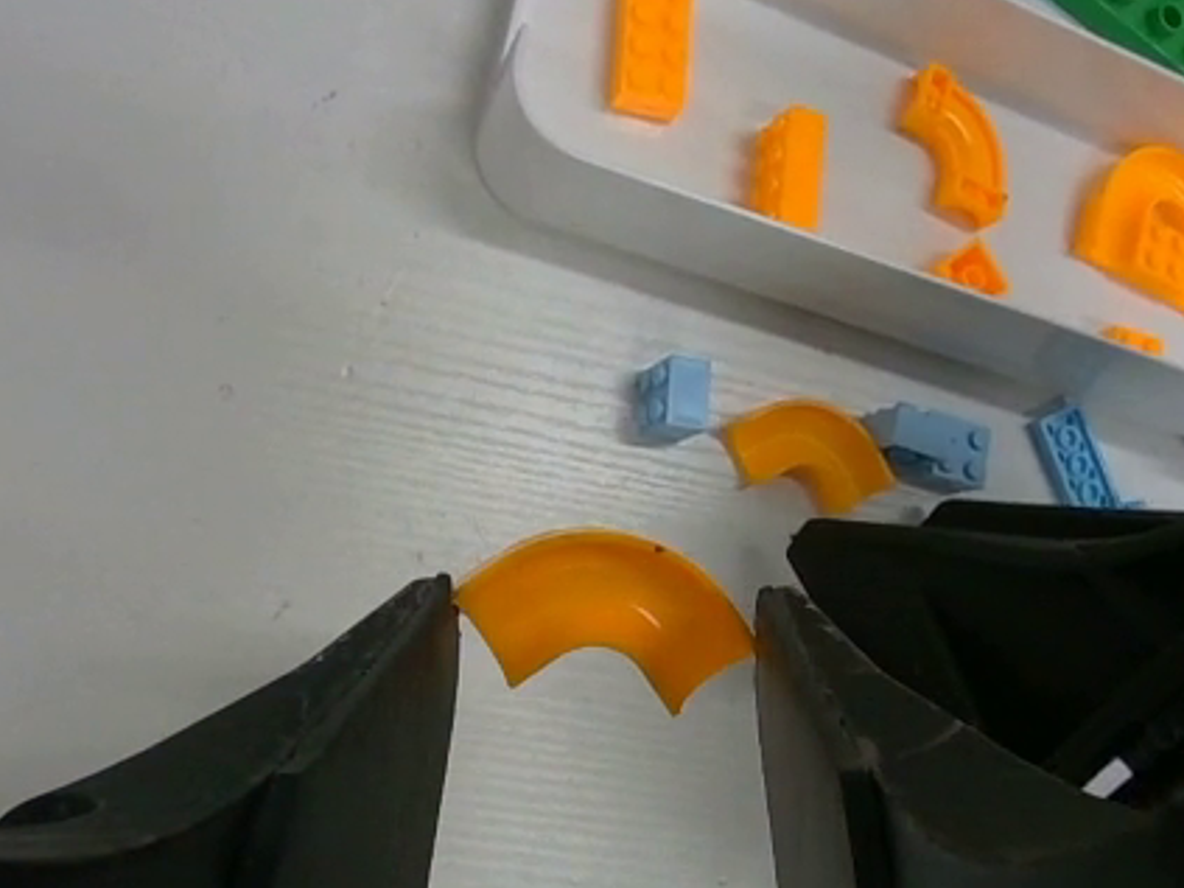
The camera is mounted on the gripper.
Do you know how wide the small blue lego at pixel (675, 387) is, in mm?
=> 17 millimeters
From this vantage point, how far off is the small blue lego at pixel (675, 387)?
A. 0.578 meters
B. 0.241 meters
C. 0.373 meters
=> B. 0.241 meters
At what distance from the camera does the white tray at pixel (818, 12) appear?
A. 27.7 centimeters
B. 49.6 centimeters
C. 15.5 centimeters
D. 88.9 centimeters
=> A. 27.7 centimeters
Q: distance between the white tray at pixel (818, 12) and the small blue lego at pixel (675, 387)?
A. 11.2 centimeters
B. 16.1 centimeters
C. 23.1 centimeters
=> A. 11.2 centimeters
